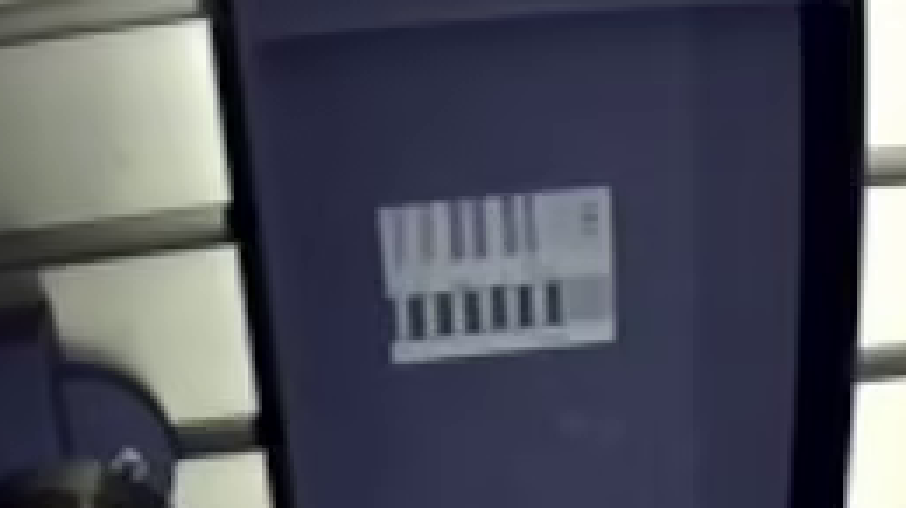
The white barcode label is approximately 3.5 cm in width.
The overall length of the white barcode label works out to 5.0 cm.
